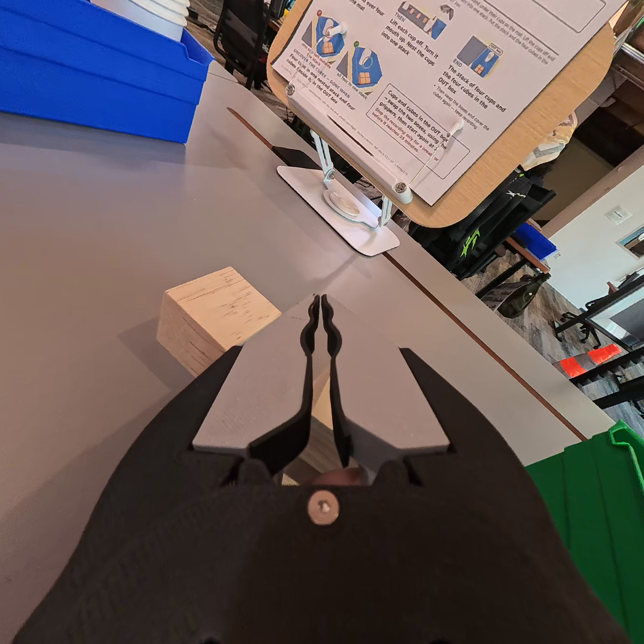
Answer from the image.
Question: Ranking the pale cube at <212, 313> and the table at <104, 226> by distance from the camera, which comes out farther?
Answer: the table

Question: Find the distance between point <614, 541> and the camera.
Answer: Approximately 16.4 centimetres.

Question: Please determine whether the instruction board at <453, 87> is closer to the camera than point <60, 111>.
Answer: No

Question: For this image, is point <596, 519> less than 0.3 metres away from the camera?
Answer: Yes

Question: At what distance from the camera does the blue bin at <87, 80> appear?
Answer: Estimated at 25.2 centimetres.

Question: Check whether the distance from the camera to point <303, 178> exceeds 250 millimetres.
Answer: Yes

